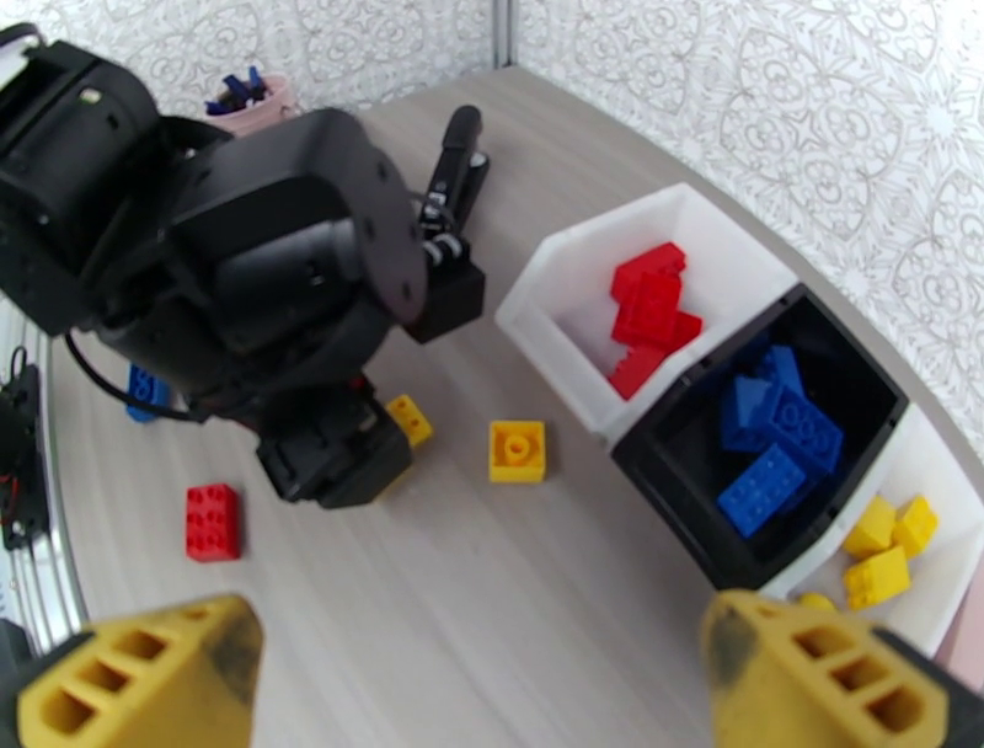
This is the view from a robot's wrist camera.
Q1. Which side of the image centre is crowded by the pink cup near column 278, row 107, left or right?
A1. left

Q2. If this photo were printed across a two-page spread, which page would the pink cup be on, right or left?
A2. left

Q3. Starting a slow downward pan at the top of the picture, which would a viewer see before the other: the yellow lego near column 517, row 442 or the pink cup?
A3. the pink cup

